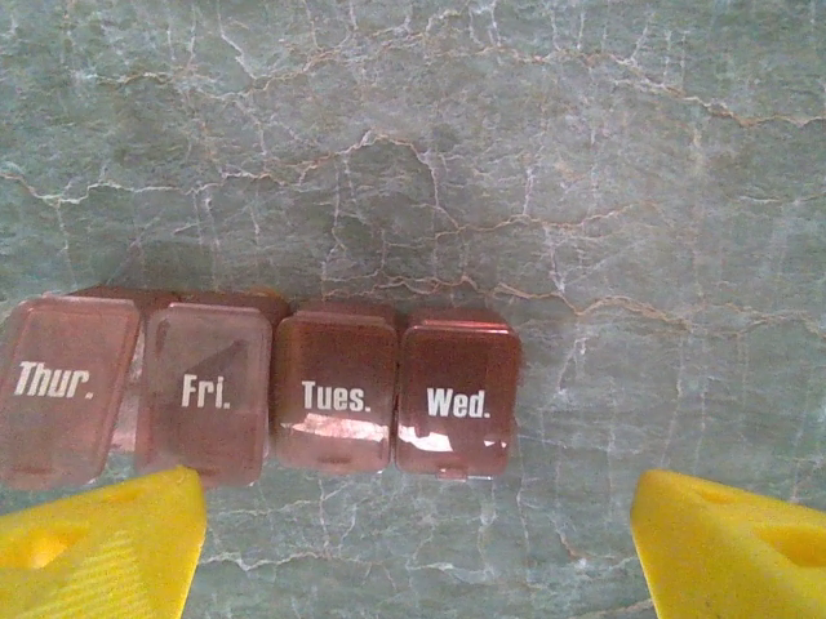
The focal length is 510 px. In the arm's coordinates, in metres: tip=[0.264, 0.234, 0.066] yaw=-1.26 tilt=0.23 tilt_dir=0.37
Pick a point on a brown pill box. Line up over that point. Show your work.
Brown pill box: pixel (460, 353)
Where the gripper would land: (421, 431)
Offset right in the image ≈ 0.008 m
Offset up in the image ≈ 0.018 m
Image right, in the arm's axes = (cos(yaw), sin(yaw)) = (cos(-1.26), sin(-1.26)) = (0.306, -0.952)
Image up, in the arm's axes = (-sin(yaw), cos(yaw)) = (0.952, 0.306)
Move = offset right × image right + offset up × image up = 0.008 × (0.306, -0.952) + 0.018 × (0.952, 0.306) = (0.020, -0.002) m
New position = tip + move = (0.264, 0.234) + (0.020, -0.002) = (0.284, 0.232) m
Distance to move = √(0.020² + (-0.002)²) = 0.02010 m
Lined up to begin with (within 0.02 m)? 0.02010 ≥ 0.02, so no
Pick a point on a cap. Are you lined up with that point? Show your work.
Cap: pixel (70, 344)
Where the gripper would land: (421, 431)
Offset right in the image ≈ -0.077 m
Offset up in the image ≈ 0.023 m
Image right, in the arm's axes = (cos(yaw), sin(yaw)) = (cos(-1.26), sin(-1.26)) = (0.306, -0.952)
Image up, in the arm's axes = (-sin(yaw), cos(yaw)) = (0.952, 0.306)
Move = offset right × image right + offset up × image up = -0.077 × (0.306, -0.952) + 0.023 × (0.952, 0.306) = (-0.002, 0.080) m
New position = tip + move = (0.264, 0.234) + (-0.002, 0.080) = (0.262, 0.314) m
Distance to move = √((-0.002)² + 0.080²) = 0.080 m
Lined up (within 0.02 m)? 0.080 ≥ 0.02, so no
